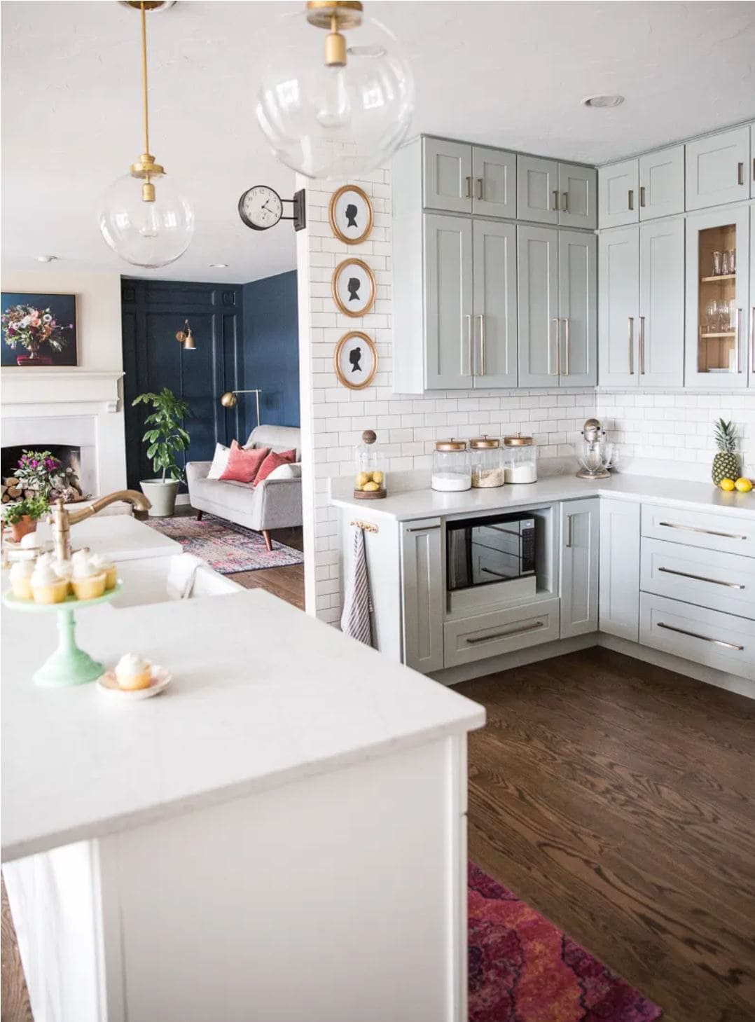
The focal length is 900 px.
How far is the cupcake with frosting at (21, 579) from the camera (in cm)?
188.1
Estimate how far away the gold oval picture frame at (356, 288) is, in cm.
450.8
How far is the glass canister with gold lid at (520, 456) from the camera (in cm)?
495.3
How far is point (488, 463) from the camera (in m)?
4.848
